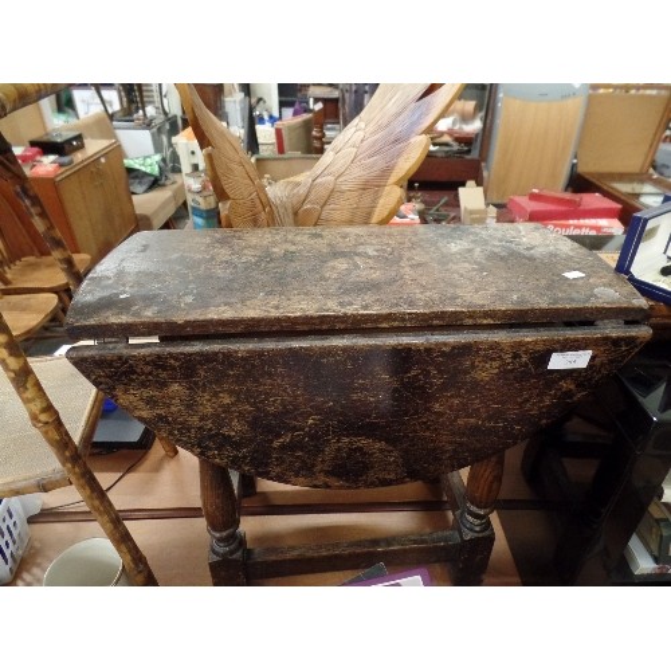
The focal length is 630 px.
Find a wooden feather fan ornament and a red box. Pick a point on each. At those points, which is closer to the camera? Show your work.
Wooden feather fan ornament: pixel (341, 167), depth ~ 106.8 cm
Red box: pixel (564, 212), depth ~ 143.6 cm
Depths: 106.8 < 143.6
Answer: wooden feather fan ornament
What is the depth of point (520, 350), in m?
0.80
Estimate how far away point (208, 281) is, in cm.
84.5
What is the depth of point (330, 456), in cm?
89.8
